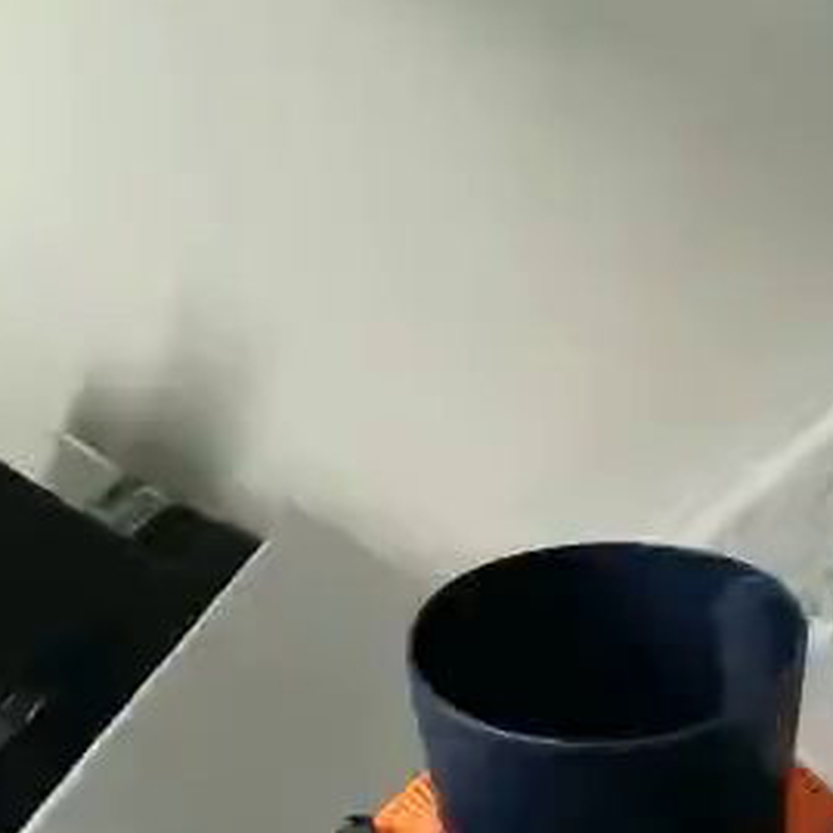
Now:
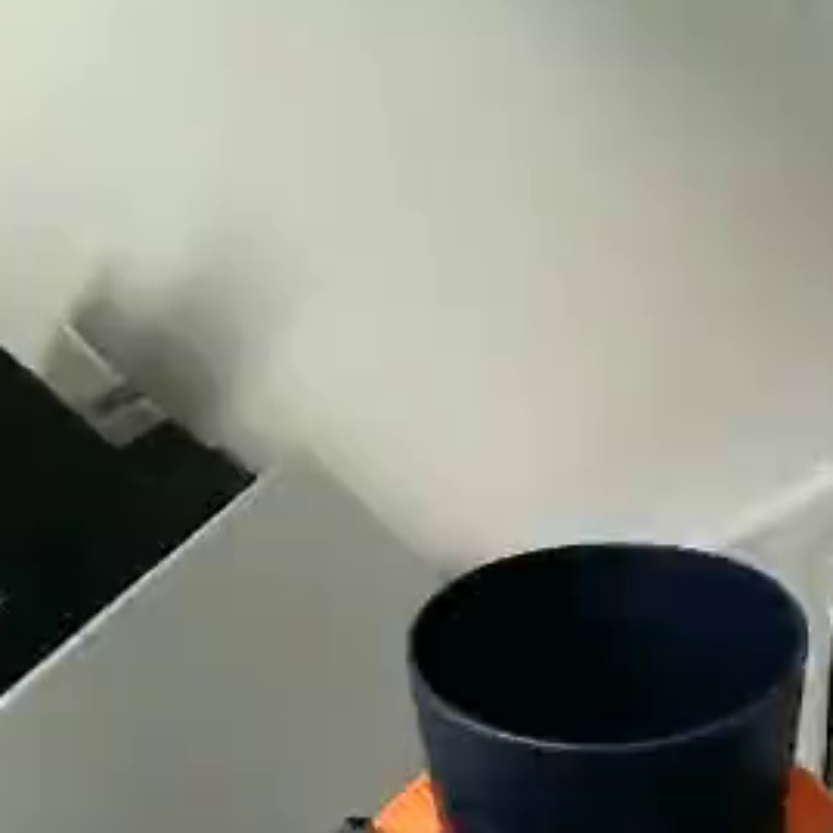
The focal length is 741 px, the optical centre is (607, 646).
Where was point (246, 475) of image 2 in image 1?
[253, 541]
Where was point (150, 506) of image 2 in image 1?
[165, 587]
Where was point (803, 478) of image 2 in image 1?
[792, 438]
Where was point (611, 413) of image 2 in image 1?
[589, 411]
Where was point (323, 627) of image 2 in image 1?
[348, 672]
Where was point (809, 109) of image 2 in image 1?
[722, 69]
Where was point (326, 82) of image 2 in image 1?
[253, 148]
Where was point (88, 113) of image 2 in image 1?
[43, 226]
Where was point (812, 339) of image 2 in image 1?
[772, 297]
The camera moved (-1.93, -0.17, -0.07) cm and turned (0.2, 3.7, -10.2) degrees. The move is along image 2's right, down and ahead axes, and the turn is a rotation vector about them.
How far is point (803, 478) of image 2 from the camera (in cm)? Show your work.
In image 1: (792, 438)
Lens distortion: small
With the camera's turn undone = (792, 438) rotated by (-0.2, -3.7, 10.2) degrees = (775, 475)
Parallax in x = 775 - 803 = -28 px
Pixels from centre = 775 - 607 = 168 px
Depth = (focal length * move right - pixels from centre * move ahead) / parallax = (741 * (-1.93) - 168 * (-0.07)) / (-28) = (-1430.13 - (-11.76)) / (-28) = -1418.37 / (-28) = 50.7 cm
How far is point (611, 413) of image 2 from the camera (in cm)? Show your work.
In image 1: (589, 411)
Lens distortion: small
With the camera's turn undone = (589, 411) rotated by (-0.2, -3.7, 10.2) degrees = (583, 410)
Parallax in x = 583 - 611 = -28 px
Pixels from centre = 583 - 607 = -24 px
Depth = (focal length * move right - pixels from centre * move ahead) / parallax = (741 * (-1.93) - (-24) * (-0.07)) / (-28) = (-1430.13 - 1.68) / (-28) = -1431.81 / (-28) = 51.1 cm
